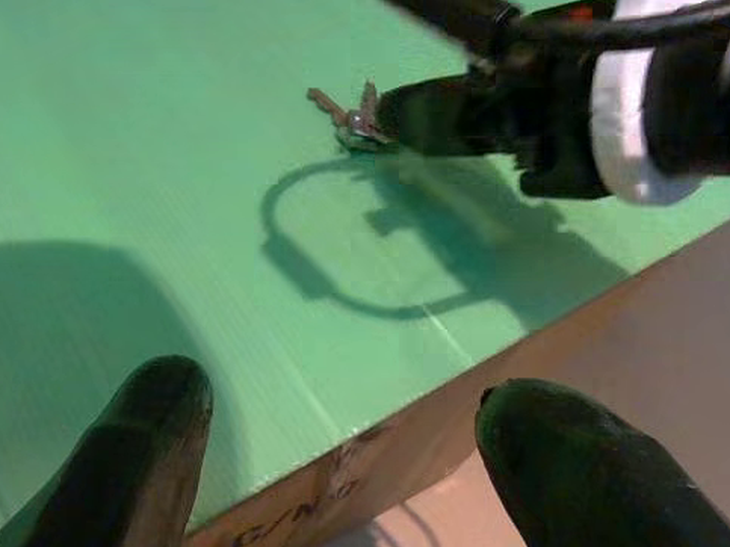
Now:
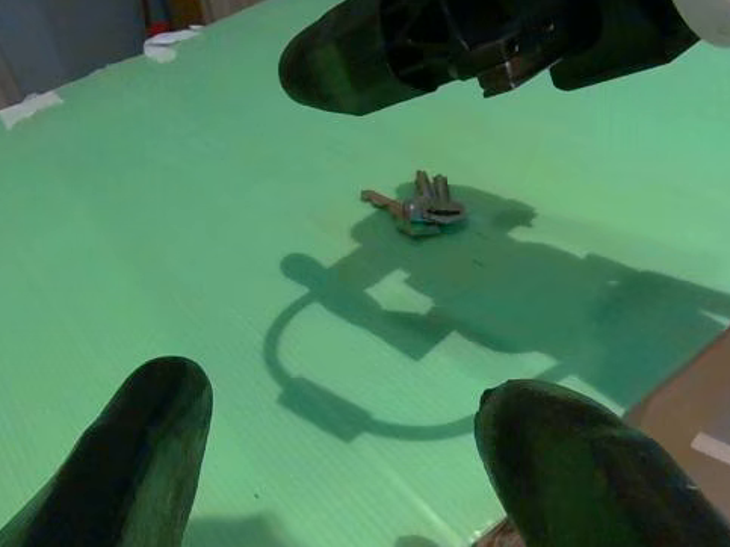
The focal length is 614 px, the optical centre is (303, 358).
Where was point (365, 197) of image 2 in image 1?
[311, 95]
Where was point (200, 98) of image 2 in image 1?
out of view
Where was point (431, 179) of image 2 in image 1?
[379, 94]
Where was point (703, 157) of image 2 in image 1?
hidden
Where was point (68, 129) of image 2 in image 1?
out of view
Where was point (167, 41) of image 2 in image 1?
out of view
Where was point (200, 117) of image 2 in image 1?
out of view
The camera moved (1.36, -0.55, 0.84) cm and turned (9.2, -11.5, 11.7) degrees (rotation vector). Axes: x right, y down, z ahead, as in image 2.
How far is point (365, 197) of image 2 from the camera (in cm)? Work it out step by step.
In image 1: (311, 95)
Lens distortion: small
With the camera's turn undone = (311, 95) rotated by (-9.2, 11.5, -11.7) degrees = (390, 193)
Shift in x = 390 - 365 = 25 px
Pixels from centre = 390 - 303 = 87 px
Depth = (focal length * move right - pixels from centre * move ahead) / shift = (614 * 1.36 - 87 * 0.84) / 25 = (835.04 - 73.08) / 25 = 761.96 / 25 = 30.5 cm
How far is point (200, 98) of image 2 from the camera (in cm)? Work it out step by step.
In image 1: out of view, so can't triangulate
Depth by eye: about 44.5 cm
